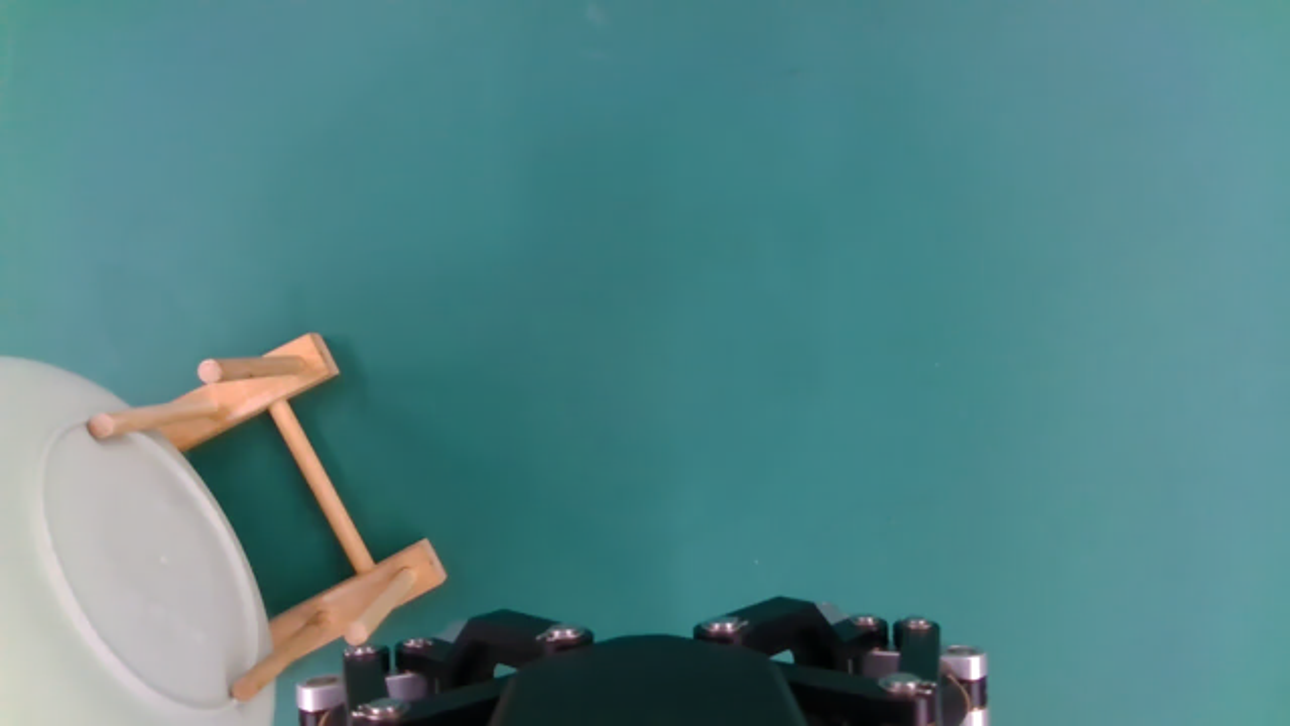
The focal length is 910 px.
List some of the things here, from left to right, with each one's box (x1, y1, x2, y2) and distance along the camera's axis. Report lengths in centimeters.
- white plate: [0, 357, 272, 726]; 32.2 cm
- wooden dish rack: [87, 333, 445, 702]; 43.3 cm

